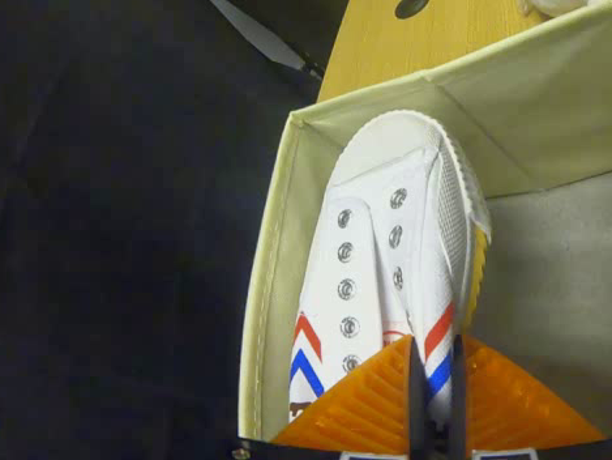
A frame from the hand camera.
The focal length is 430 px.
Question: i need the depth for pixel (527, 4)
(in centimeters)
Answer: 34.6 centimeters

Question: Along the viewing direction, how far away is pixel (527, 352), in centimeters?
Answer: 27.5 centimeters

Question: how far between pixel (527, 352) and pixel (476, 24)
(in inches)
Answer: 15.5 inches

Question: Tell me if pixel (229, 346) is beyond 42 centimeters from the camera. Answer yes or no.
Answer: Yes

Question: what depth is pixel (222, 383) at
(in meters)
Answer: 0.784 meters

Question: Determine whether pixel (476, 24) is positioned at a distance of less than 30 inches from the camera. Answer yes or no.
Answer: Yes

